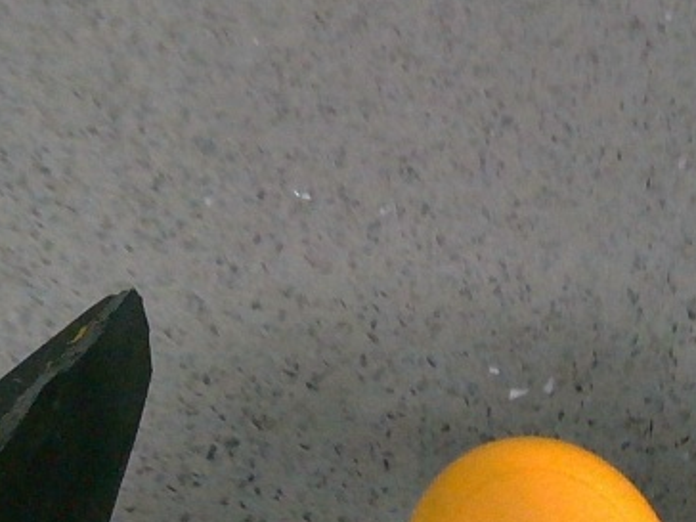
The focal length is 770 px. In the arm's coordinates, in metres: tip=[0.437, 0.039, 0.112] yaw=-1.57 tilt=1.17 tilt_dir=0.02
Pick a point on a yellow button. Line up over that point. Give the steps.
Yellow button: pixel (540, 521)
Going straight down, the gripper lands at: (417, 485)
Gap right in the image ≈ 0.013 m
Gap up in the image ≈ -0.023 m
Image right, in the arm's axes = (cos(yaw), sin(yaw)) = (cos(-1.57), sin(-1.57)) = (0.001, -1.000)
Image up, in the arm's axes = (-sin(yaw), cos(yaw)) = (1.000, 0.001)
Move = gap right · image right + gap up · image up = 0.013 · (0.001, -1.000) + (-0.023) · (1.000, 0.001) = (-0.023, -0.013) m
Goal = tip + move = (0.437, 0.039) + (-0.023, -0.013) = (0.414, 0.026) m
Distance to move = √((-0.023)² + (-0.013)²) = 0.026 m
Lined up already (within 0.02 m)? 0.026 ≥ 0.02, so no
